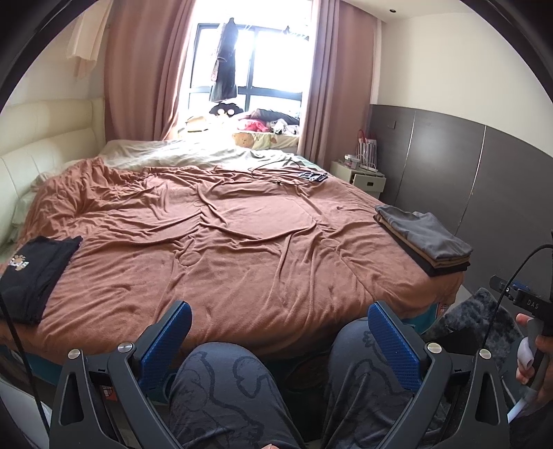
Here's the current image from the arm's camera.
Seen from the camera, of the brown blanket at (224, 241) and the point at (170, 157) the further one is the point at (170, 157).
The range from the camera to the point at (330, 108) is 69 inches.
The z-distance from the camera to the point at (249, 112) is 78 inches.
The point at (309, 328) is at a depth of 14 inches.
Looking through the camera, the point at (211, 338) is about 13 inches away.
